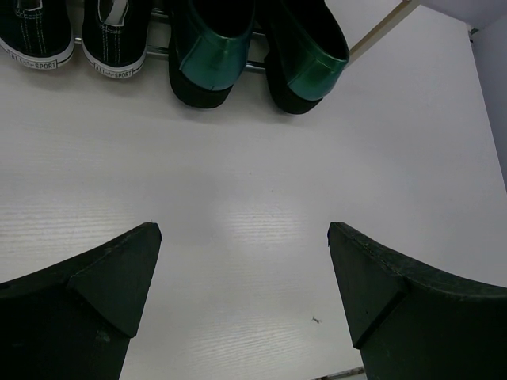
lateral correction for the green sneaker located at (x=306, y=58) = right
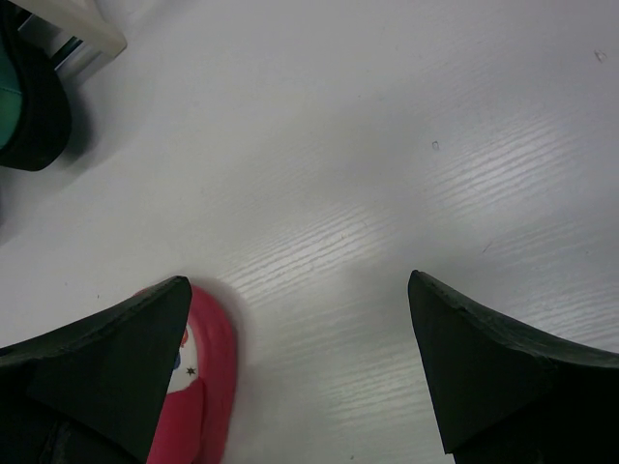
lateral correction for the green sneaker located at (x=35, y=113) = left
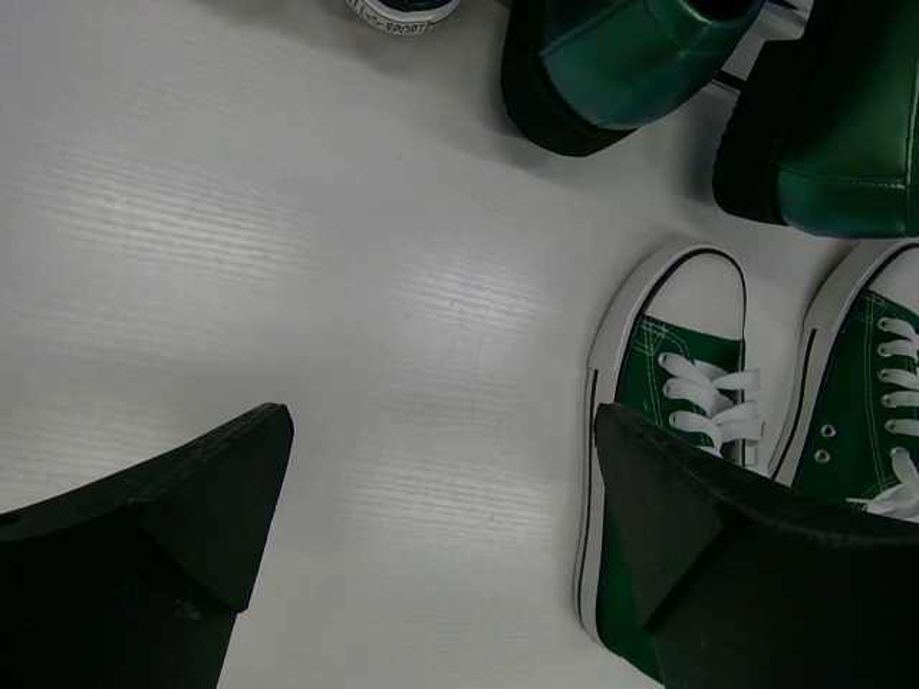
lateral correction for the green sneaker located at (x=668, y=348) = right
